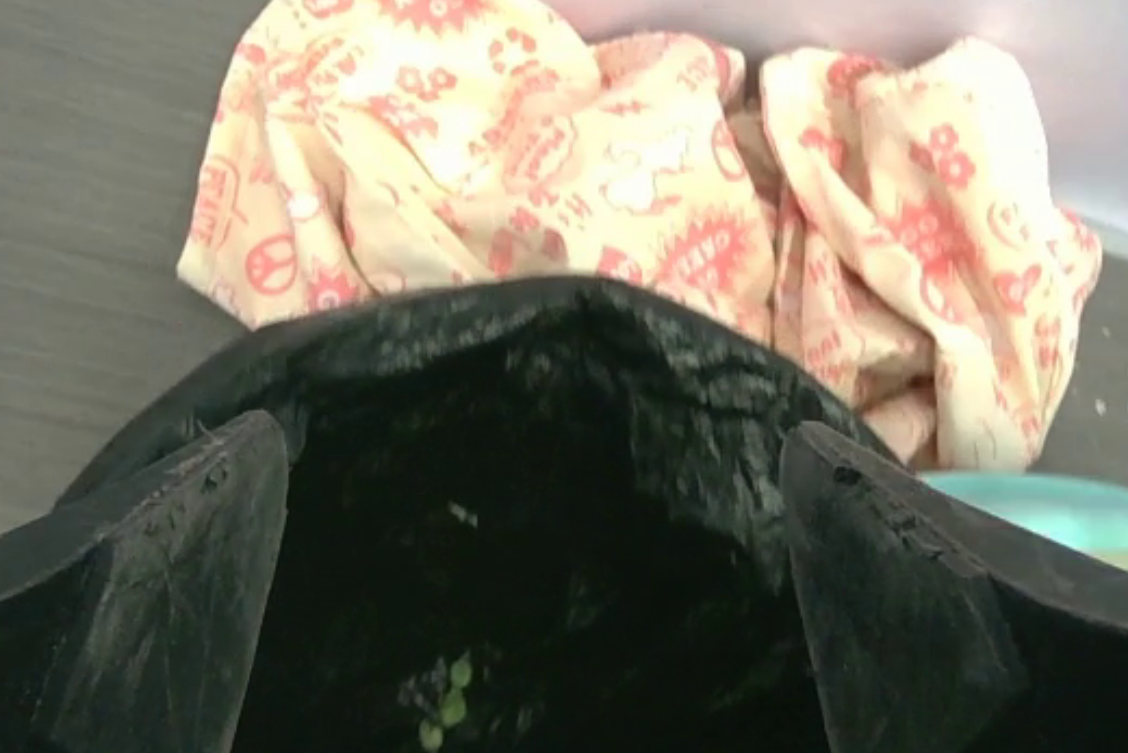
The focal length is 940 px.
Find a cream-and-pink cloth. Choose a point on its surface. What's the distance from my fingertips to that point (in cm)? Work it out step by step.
Where the fingertips would meet: pixel (530, 439), depth ≈ 14.9 cm
Cream-and-pink cloth: pixel (454, 148), depth ≈ 47.0 cm
Ahead = object depth - fingertip depth = 47.0 - 14.9 = 32.1 cm
Right of the fingertips ≈ -4.3 cm
Down from the fingertips ≈ -10.7 cm
Distance = sqrt(ahead^2 + right^2 + down^2) = sqrt(32.1^2 + (-4.3)^2 + (-10.7)^2) = 34.1 cm
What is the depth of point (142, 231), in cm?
44.5
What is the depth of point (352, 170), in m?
0.42
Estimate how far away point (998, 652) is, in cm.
7.7
